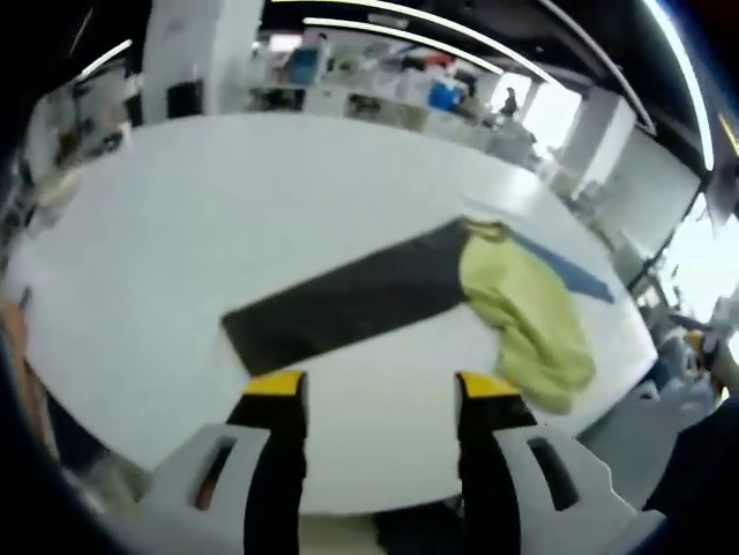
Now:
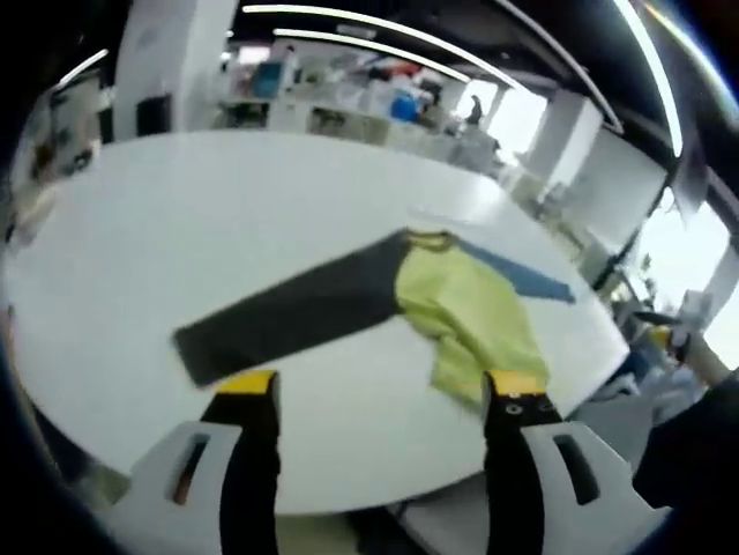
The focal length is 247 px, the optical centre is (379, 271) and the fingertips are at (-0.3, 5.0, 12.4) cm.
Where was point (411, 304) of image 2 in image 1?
[475, 292]
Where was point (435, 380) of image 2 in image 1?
[500, 370]
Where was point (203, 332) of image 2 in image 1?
[258, 316]
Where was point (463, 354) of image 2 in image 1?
[526, 345]
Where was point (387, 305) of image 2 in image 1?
[452, 293]
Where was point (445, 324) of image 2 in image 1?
[507, 314]
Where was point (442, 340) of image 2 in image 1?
[506, 330]
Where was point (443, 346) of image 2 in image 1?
[507, 336]
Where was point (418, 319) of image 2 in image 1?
[482, 308]
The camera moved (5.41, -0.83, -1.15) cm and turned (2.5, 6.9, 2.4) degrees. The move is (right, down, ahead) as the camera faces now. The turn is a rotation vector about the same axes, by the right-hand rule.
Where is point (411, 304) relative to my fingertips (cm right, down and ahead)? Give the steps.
Same point in image 1: (475, 292)
Lens distortion: too large to triangulate
Estimated depth ≈ 37.2 cm
Right of the camera ≈ 4.9 cm
Down from the camera ≈ 5.1 cm
Offset = (right, down, depth) - fingertips = (4.9, 5.1, 37.2) - (-0.3, 5.0, 12.4) = (5.2, 0.1, 24.8) cm
Between the fingers? no
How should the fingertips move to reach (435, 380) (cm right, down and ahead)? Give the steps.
Same point in image 1: (500, 370)
Lens distortion: too large to triangulate
Estimated depth ≈ 29.6 cm
Right of the camera ≈ 7.4 cm
Down from the camera ≈ 14.4 cm
Offset = (right, down, depth) - fingertips = (7.4, 14.4, 29.6) - (-0.3, 5.0, 12.4) = (7.7, 9.4, 17.2) cm
Between the fingers? no
